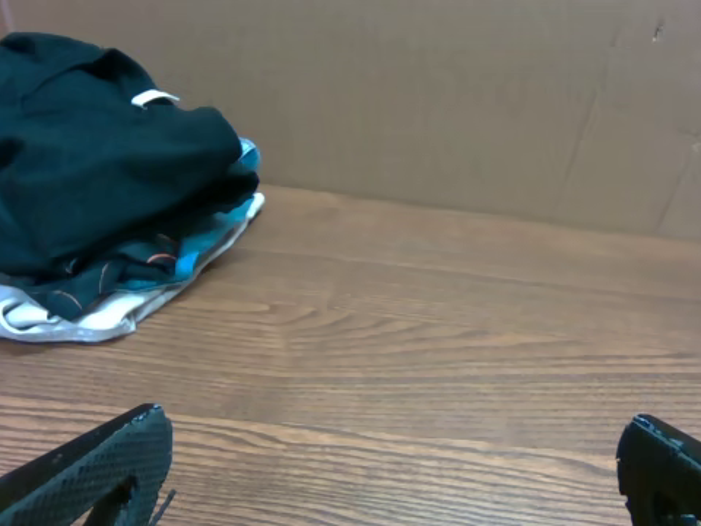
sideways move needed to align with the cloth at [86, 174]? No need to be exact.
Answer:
Left 0.20 m
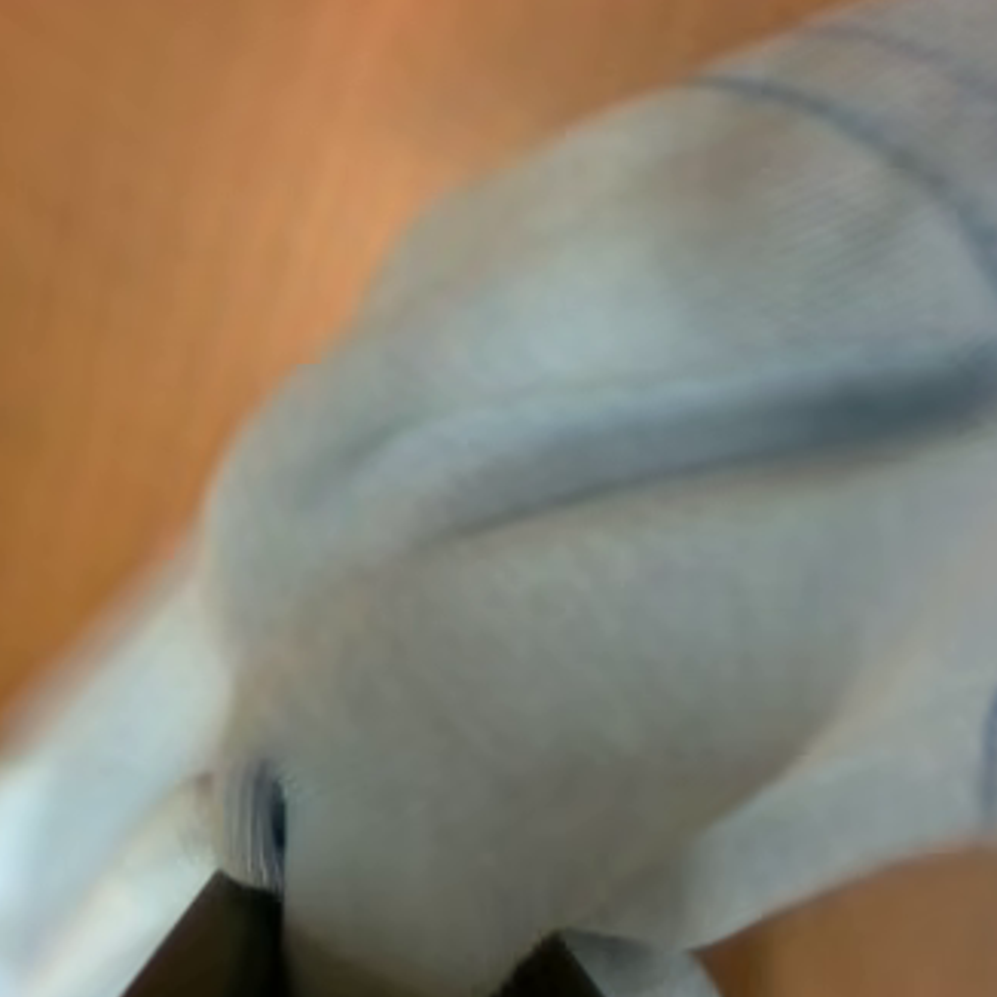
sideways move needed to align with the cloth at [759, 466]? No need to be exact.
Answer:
Right 0.05 m
